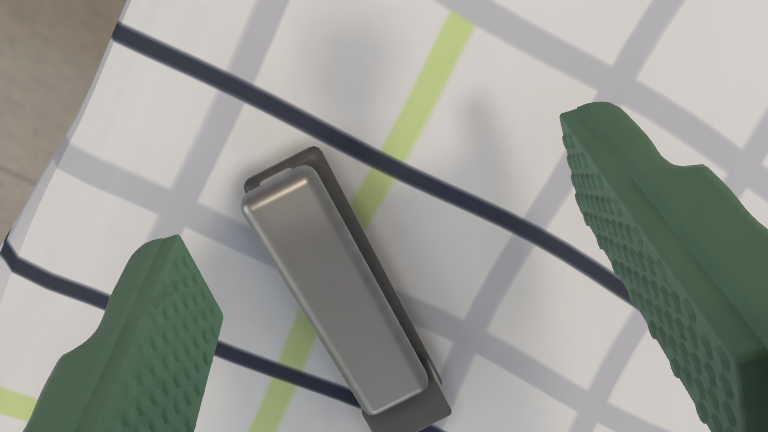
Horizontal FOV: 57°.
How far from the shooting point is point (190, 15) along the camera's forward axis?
11.03 inches

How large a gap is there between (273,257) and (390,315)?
0.169 ft

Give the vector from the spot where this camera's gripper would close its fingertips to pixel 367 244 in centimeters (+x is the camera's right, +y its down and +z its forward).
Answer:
(-0.6, 1.3, 15.6)

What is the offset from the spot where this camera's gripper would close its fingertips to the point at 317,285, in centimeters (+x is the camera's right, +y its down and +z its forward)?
(-2.4, 2.7, 11.6)

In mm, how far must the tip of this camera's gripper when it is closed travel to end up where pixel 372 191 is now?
160

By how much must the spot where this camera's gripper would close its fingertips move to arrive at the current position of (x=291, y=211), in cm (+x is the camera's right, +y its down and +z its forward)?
(-3.2, 0.0, 10.4)

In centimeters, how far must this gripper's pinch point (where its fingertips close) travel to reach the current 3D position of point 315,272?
11.9

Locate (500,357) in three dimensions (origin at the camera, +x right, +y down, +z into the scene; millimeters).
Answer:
(54, 66, 330)

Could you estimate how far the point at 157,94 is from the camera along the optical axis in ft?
0.937

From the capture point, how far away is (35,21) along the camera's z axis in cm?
99.8

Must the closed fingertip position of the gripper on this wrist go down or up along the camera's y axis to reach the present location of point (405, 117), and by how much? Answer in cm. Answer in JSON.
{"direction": "up", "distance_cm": 4.0}

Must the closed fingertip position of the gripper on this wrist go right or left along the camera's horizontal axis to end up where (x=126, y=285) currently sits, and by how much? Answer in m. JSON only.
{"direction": "left", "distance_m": 0.045}

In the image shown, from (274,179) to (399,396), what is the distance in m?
0.103

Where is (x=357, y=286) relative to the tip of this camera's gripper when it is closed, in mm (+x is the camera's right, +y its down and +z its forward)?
(-9, 28, 119)

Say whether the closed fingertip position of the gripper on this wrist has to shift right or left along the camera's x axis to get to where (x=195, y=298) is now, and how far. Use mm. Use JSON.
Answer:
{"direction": "left", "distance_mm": 36}

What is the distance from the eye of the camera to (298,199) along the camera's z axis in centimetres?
24.9

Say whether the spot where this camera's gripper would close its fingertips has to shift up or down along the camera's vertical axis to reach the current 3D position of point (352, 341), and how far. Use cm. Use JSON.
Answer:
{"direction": "down", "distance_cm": 5.0}

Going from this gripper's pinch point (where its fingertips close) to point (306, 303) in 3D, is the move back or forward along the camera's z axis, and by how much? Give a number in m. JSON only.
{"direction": "forward", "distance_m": 0.119}

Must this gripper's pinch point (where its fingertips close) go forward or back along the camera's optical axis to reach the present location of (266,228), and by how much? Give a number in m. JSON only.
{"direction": "forward", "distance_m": 0.105}

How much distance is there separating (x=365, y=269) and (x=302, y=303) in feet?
0.087
